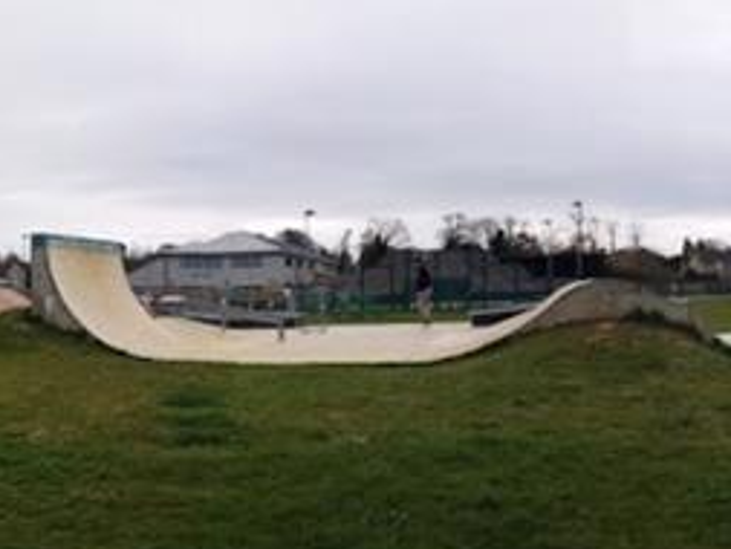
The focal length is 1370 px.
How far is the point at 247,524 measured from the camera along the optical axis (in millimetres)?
7489

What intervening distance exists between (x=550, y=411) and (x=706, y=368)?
301cm

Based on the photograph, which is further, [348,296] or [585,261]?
[585,261]

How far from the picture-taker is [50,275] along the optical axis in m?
17.7

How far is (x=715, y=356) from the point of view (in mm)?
14380

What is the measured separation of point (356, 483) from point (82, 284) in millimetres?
11945

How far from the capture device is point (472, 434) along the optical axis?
9791 millimetres

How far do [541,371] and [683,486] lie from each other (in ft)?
15.9

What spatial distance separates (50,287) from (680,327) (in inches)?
310

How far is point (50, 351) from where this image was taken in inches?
646

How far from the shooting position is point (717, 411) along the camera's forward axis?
11.2 metres

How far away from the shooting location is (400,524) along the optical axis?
7.39 m

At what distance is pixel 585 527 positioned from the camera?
23.9 ft

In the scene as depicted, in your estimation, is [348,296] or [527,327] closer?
[527,327]

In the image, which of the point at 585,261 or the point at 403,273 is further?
the point at 585,261

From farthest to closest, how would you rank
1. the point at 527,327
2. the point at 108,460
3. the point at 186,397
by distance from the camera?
the point at 527,327
the point at 186,397
the point at 108,460

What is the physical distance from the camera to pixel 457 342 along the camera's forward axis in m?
18.0

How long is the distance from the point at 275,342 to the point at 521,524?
13469 millimetres

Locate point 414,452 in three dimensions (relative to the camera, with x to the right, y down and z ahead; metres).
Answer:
(0.33, 1.19, 9.18)

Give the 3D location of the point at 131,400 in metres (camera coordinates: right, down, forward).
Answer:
(-1.98, 1.07, 11.91)

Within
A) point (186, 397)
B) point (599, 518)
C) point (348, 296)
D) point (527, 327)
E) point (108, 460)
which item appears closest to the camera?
point (599, 518)

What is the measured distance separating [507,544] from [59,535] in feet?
7.65

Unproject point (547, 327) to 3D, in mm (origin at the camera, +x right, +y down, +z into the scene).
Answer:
(2078, 611, 15512)
